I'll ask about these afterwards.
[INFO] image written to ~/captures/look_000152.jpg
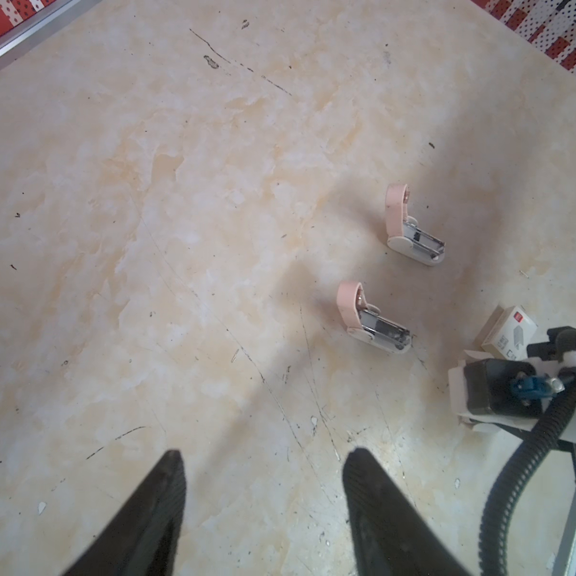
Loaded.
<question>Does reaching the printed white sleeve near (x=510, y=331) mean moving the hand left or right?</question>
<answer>right</answer>
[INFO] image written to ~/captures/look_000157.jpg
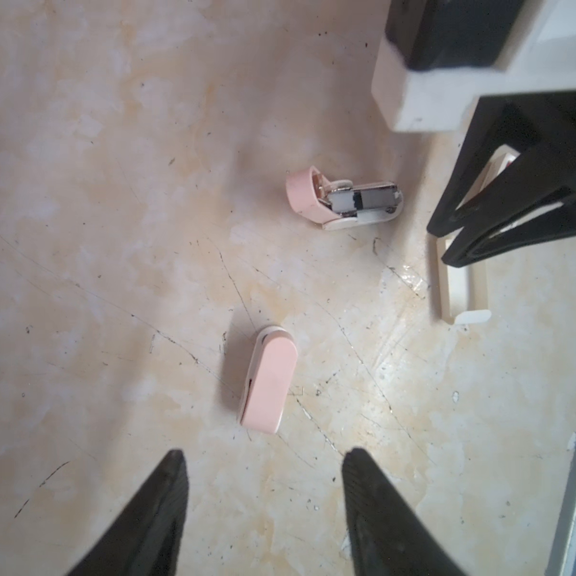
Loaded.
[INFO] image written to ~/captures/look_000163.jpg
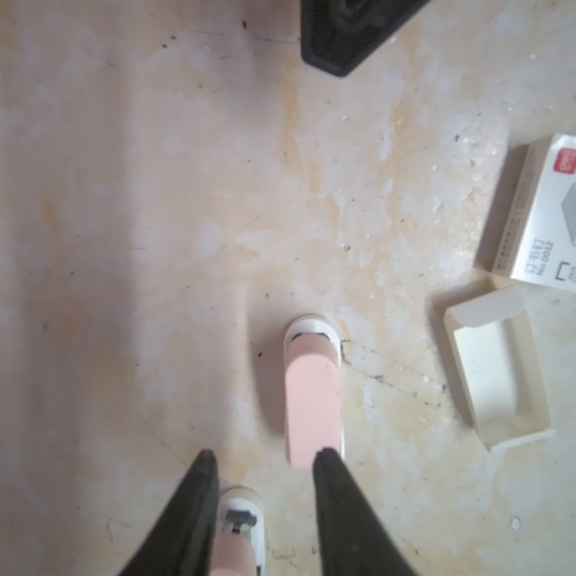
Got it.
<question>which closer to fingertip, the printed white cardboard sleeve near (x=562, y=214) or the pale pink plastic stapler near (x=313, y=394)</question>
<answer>pale pink plastic stapler</answer>
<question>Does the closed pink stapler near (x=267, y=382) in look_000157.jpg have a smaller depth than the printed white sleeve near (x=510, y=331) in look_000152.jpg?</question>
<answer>yes</answer>
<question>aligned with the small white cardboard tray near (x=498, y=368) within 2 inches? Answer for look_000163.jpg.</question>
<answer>no</answer>
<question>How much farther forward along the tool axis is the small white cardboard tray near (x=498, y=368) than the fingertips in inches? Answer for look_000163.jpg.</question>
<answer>2.4</answer>
